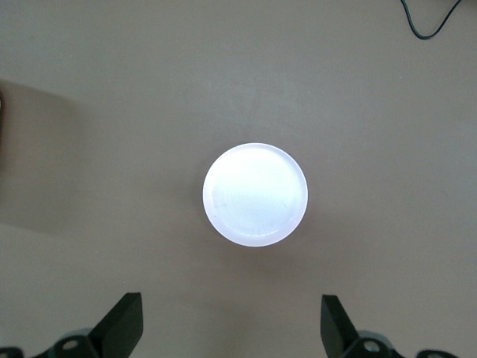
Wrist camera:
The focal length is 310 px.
Lining up the fingers on the pale pink round plate located at x=254, y=194 means moving them 1.4 cm right and 1.0 cm up.
Seen from the camera, the pale pink round plate located at x=254, y=194 lies at a depth of 54.5 cm.
